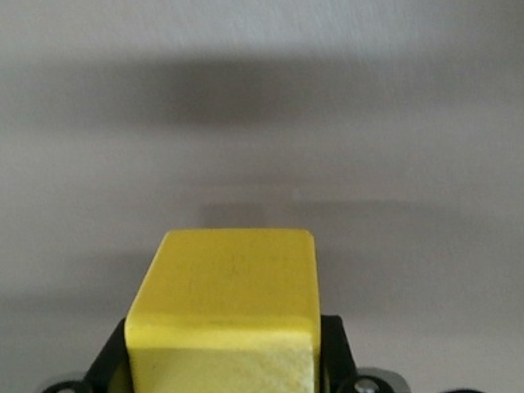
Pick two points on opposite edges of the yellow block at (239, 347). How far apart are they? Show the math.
Actual size ≈ 4.8 cm
Edge pixels: (128, 347), (318, 347)
Apparent size = 318 - 128 = 190 px
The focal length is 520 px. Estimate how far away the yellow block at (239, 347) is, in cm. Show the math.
Distance = focal length × actual size / apparent size = 520 × 4.8 / 190 = 13.1 cm
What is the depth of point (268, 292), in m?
0.140
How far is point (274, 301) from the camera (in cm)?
13.6
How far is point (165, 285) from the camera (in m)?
0.144
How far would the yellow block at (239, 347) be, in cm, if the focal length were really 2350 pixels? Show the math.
Distance = focal length × actual size / apparent size = 2350 × 4.8 / 190 = 59.4 cm
